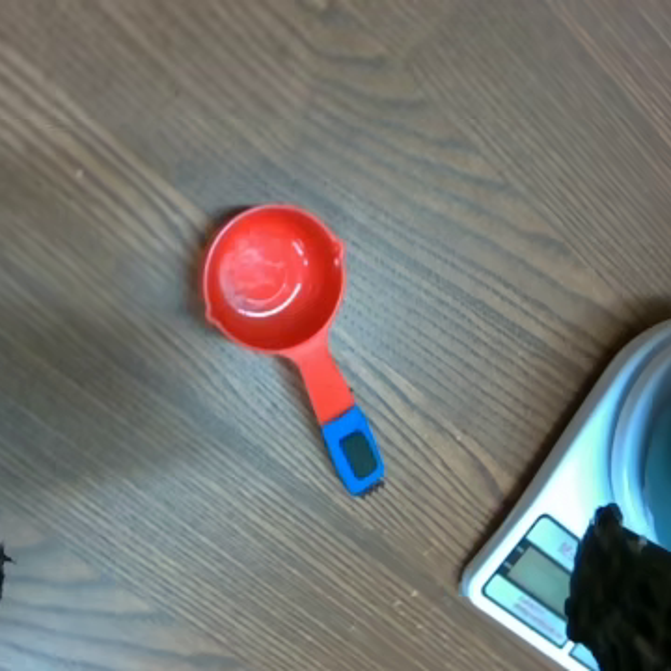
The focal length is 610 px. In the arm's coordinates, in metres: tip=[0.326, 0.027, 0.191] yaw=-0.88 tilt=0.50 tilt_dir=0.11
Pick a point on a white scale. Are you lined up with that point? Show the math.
White scale: at (589, 472)
Spot straight below the gripper: (172, 389)
Error right in the picture ≈ 0.217 m
Error up in the picture ≈ -0.047 m
Picture right, in the arm's axes = (cos(yaw), sin(yaw)) = (cos(-0.88), sin(-0.88)) = (0.637, -0.771)
Picture up, in the arm's axes = (-sin(yaw), cos(yaw)) = (0.771, 0.637)
Move = error right × picture right + error up × picture up = 0.217 × (0.637, -0.771) + (-0.047) × (0.771, 0.637) = (0.102, -0.197) m
Target = tip + move = (0.326, 0.027) + (0.102, -0.197) = (0.428, -0.170) m
Distance to move = √(0.102² + (-0.197)²) = 0.222 m
Lined up (within 0.02 m)? 0.222 ≥ 0.02, so no
